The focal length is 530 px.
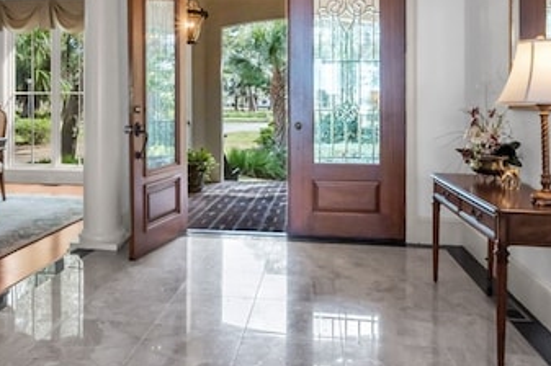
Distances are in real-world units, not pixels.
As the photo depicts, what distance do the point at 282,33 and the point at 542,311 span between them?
7556mm

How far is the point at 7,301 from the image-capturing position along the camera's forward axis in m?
3.12

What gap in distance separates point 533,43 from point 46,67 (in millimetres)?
7156

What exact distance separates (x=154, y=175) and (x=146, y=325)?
154cm

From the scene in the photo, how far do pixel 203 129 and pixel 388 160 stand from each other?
14.9ft

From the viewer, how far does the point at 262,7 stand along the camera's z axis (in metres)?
8.12

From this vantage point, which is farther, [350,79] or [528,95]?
[350,79]

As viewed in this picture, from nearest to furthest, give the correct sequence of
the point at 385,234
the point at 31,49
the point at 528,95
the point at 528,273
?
the point at 528,95 → the point at 528,273 → the point at 385,234 → the point at 31,49

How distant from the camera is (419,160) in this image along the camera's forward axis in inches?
178

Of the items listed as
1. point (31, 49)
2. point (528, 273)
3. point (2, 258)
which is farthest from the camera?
point (31, 49)

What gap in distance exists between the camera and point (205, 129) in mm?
8542

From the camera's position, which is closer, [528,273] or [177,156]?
[528,273]

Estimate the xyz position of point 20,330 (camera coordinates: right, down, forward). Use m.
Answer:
(-1.32, 0.76, 2.74)

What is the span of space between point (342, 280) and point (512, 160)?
4.28ft

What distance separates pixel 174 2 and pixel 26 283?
2.54m

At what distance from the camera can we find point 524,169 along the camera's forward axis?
10.7 ft

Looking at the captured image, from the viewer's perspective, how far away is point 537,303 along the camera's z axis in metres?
3.12

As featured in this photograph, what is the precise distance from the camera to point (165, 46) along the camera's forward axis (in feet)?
14.2

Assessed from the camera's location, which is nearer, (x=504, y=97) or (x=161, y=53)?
(x=504, y=97)

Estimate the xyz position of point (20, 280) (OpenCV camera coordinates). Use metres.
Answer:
(-1.70, 0.64, 3.49)

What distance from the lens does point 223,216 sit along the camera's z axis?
18.8 ft

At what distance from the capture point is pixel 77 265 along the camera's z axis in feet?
12.6

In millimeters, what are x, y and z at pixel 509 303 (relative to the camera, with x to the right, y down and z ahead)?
(1361, 687, 3374)
